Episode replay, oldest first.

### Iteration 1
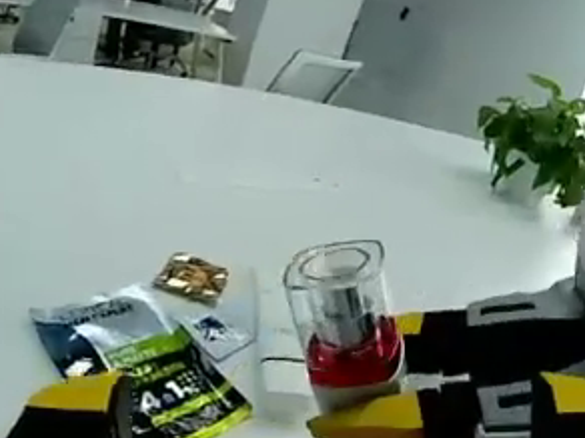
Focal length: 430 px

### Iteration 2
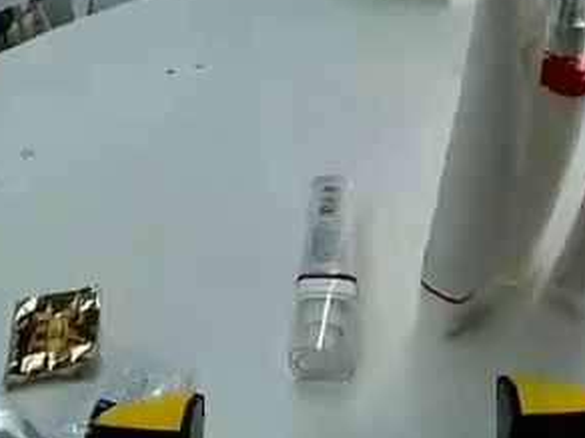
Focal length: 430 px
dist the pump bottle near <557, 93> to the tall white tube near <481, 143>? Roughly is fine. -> 6 cm
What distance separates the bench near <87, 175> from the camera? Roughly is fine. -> 33 cm
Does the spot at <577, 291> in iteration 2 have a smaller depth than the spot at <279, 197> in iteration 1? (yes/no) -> yes
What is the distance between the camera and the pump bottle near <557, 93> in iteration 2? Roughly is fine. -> 14 cm
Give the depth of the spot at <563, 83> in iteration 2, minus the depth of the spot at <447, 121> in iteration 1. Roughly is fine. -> -281 cm
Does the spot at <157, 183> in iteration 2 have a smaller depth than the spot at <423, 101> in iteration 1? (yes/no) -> yes
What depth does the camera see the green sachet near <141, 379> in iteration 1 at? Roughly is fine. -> 29 cm
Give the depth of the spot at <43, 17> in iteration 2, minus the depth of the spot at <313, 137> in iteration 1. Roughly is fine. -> 99 cm
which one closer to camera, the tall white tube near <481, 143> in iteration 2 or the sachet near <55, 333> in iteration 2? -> the tall white tube
